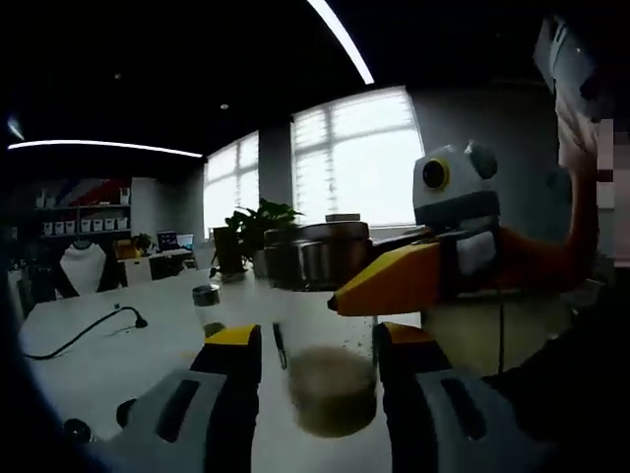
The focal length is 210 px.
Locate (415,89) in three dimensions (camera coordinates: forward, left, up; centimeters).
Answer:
(179.8, -110.7, 170.1)

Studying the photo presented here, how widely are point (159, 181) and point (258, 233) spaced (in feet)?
15.956

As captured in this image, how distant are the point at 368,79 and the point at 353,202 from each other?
1.496 m

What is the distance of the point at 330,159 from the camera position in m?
2.504

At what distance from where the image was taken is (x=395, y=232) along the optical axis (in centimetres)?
219.9

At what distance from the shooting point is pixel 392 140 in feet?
6.942

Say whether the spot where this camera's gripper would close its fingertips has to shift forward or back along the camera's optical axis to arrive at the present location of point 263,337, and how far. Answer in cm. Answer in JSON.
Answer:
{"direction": "forward", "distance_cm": 25.2}

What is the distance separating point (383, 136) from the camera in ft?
7.086

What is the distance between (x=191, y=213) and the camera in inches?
157.45

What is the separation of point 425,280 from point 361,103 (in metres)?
2.767

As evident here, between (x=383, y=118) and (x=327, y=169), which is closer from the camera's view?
(x=383, y=118)

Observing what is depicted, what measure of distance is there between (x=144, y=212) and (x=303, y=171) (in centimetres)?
389.0

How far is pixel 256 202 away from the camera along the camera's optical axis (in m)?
3.093

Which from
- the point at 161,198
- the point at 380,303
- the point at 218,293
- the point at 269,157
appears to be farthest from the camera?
the point at 161,198

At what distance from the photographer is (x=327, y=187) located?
255.7 centimetres

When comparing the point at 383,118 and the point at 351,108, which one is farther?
the point at 351,108

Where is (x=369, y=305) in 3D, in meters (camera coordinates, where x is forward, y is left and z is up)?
(0.068, -0.017, -0.025)

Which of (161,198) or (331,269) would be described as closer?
(331,269)

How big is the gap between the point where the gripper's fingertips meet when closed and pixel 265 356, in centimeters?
26.2

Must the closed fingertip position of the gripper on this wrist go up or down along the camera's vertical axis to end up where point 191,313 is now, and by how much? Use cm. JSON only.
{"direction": "down", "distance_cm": 17.4}

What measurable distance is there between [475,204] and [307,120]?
2968 millimetres

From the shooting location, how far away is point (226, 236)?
1002 mm

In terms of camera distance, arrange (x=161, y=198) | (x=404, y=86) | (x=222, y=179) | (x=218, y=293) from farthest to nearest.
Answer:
(x=161, y=198) > (x=222, y=179) > (x=404, y=86) > (x=218, y=293)

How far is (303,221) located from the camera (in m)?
2.706

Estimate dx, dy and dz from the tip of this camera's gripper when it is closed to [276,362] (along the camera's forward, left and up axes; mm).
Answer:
(166, 72, -160)

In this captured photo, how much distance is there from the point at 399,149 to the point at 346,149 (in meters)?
0.646

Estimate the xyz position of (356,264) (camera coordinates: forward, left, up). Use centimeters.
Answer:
(8.6, -1.5, -1.3)
